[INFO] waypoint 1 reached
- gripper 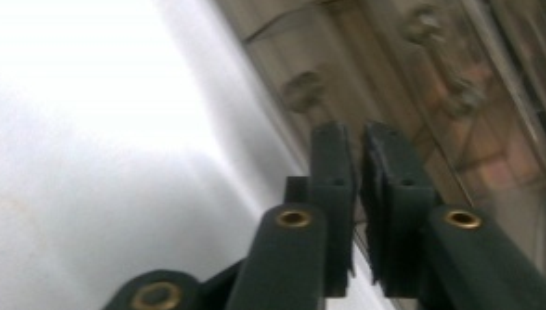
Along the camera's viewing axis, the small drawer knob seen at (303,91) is 5.1 inches out.
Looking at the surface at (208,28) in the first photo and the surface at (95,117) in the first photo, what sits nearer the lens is the surface at (95,117) in the first photo.
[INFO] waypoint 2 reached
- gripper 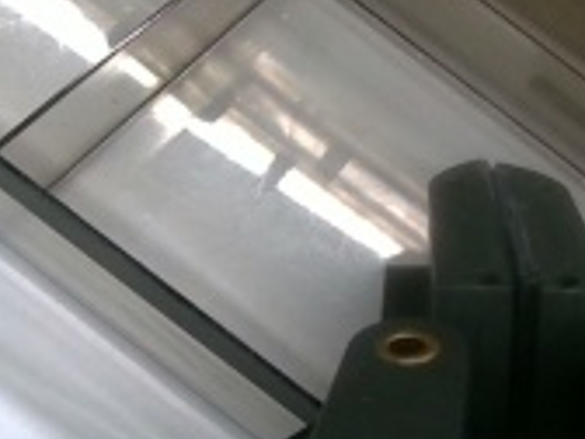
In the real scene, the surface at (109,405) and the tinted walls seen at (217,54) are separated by 2.2 inches, point to point.
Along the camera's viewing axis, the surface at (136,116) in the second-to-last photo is 4.1 inches out.
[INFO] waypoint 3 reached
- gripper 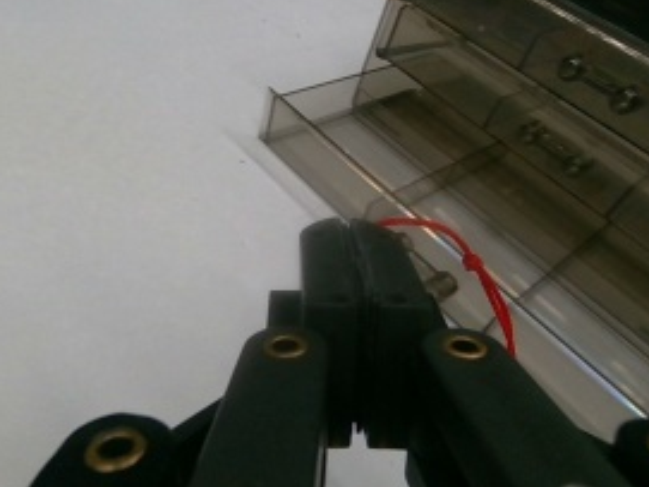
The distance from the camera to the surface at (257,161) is 10.3 inches.
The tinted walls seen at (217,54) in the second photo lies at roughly 4.9 inches from the camera.
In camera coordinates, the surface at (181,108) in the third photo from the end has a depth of 4.4 inches.
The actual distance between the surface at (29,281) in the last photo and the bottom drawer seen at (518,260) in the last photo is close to 8.6 inches.
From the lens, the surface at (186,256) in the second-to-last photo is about 4.3 inches away.
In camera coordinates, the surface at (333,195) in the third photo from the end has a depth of 3.0 inches.
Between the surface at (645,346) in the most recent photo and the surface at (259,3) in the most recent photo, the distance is 13.3 inches.
